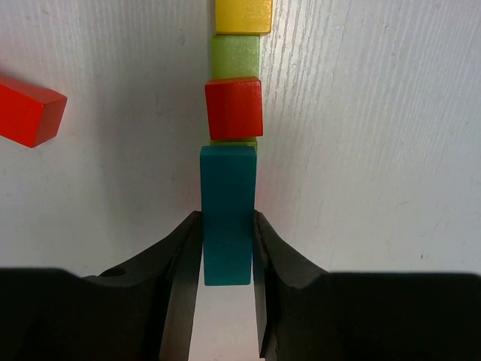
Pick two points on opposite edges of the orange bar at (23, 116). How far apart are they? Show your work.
Physical size ≈ 3.1 cm
Edges: (16, 142), (34, 85)
Size in pixels = √((34 - 16)² + (142 - 85)²) = 60 px
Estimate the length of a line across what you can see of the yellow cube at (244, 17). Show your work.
Physical size ≈ 2.5 cm
Edges: (215, 17), (272, 17)
Size in pixels = 272 - 215 = 57 px
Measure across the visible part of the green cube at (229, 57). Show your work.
Physical size ≈ 2.4 cm
Edges: (210, 57), (258, 57)
Size in pixels = 258 - 210 = 48 px
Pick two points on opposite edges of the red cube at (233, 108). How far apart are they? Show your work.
Physical size ≈ 2.5 cm
Edges: (207, 110), (262, 107)
Size in pixels = √((262 - 207)² + (110 - 107)²) = 55 px
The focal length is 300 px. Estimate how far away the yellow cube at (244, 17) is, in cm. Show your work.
Depth = focal length × physical size / size in pixels = 300 × 2.5 / 57 = 13.2 cm
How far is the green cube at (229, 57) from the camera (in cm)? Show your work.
Depth = focal length × physical size / size in pixels = 300 × 2.4 / 48 = 15.0 cm
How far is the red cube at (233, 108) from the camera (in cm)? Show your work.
Depth = focal length × physical size / size in pixels = 300 × 2.5 / 55 = 13.6 cm
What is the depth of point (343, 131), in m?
0.177
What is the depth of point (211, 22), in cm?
15.0
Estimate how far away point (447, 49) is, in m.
0.161
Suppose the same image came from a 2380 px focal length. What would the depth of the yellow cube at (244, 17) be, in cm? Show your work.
Depth = focal length × physical size / size in pixels = 2380 × 2.5 / 57 = 104.4 cm
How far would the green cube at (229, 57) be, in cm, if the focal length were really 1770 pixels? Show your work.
Depth = focal length × physical size / size in pixels = 1770 × 2.4 / 48 = 88.5 cm
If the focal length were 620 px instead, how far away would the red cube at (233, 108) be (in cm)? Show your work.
Depth = focal length × physical size / size in pixels = 620 × 2.5 / 55 = 28.2 cm
